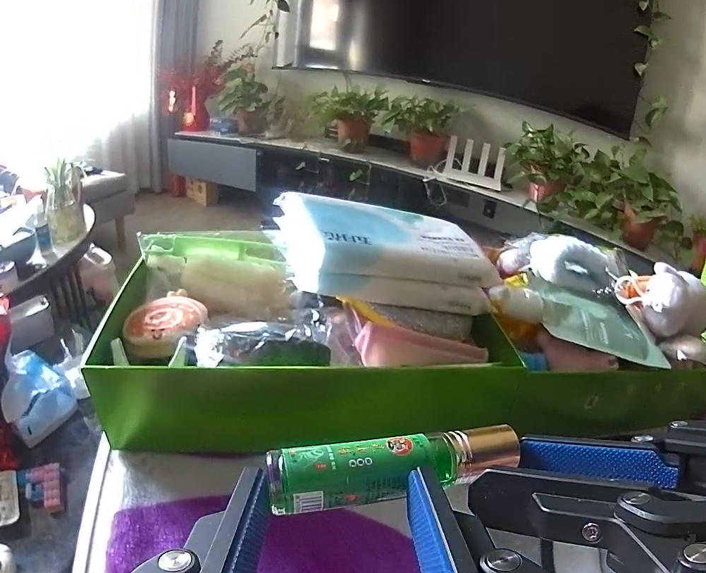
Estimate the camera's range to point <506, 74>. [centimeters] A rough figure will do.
145 cm

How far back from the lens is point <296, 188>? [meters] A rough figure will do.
1.92 m

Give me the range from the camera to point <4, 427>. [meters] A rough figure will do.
0.39 m

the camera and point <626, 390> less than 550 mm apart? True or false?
True

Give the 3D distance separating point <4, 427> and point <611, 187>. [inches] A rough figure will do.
63 in

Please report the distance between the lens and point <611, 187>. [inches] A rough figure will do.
48 in

